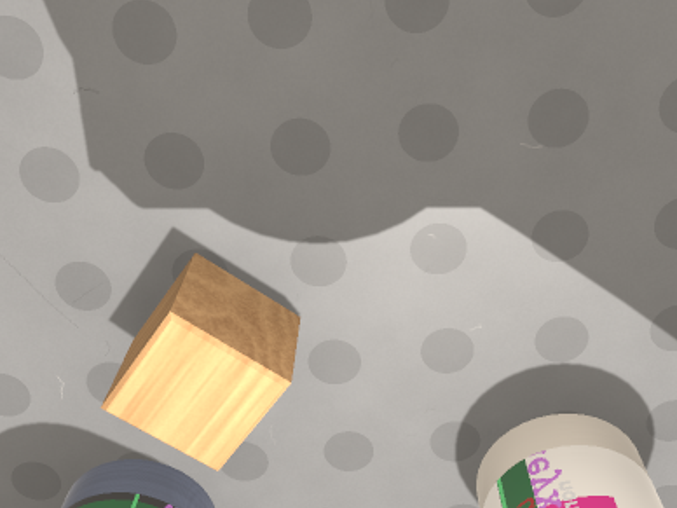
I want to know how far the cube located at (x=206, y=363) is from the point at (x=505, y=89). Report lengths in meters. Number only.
0.101

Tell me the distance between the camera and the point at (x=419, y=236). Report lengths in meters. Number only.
0.224

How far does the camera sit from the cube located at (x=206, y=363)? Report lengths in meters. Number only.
0.202

